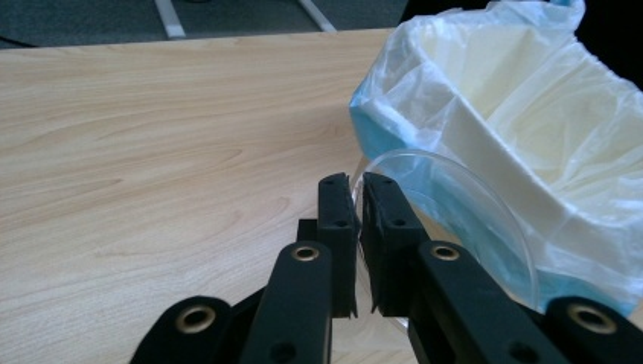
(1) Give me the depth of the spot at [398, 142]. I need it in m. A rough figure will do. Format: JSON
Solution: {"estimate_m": 0.17}
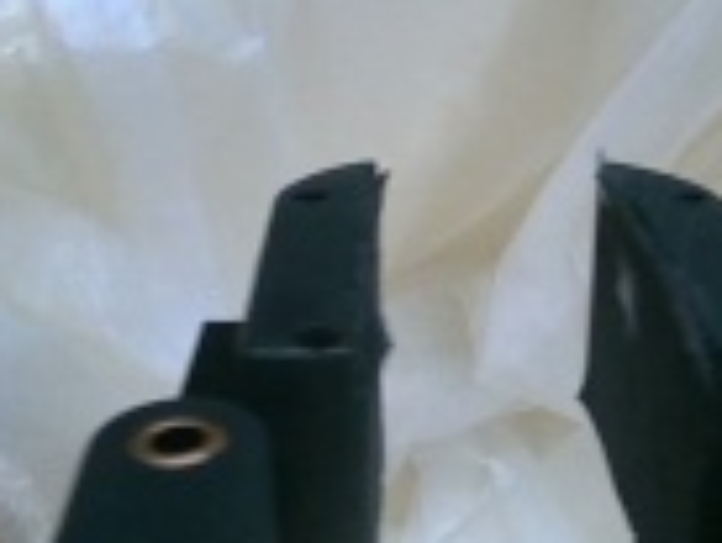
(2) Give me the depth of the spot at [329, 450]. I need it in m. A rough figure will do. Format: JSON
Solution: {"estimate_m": 0.08}
